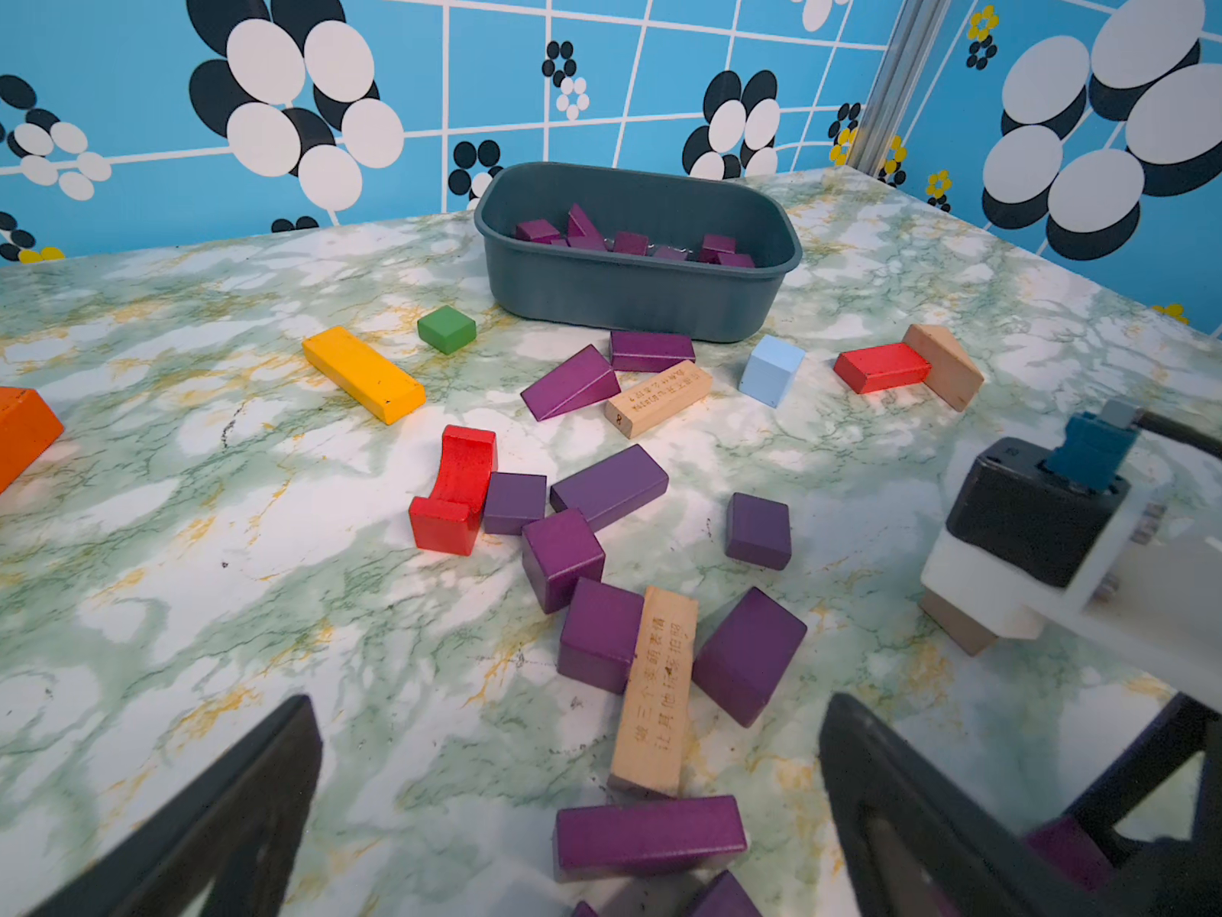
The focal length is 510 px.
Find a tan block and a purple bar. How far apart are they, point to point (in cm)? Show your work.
Tan block: at (654, 708), depth ≈ 20.2 cm
Purple bar: at (674, 835), depth ≈ 16.2 cm
Gap in the image plane ≈ 1.8 cm
Depth gap = 20.2 − 16.2 = 4.0 cm
Total distance = √(gap in the image plane² + depth gap²) = √(1.8² + 4.0²) = 4.4 cm
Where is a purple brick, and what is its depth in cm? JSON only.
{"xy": [741, 663], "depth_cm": 20.9}
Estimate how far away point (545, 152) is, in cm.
56.6
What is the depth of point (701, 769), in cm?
20.1
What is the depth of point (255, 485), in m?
0.281
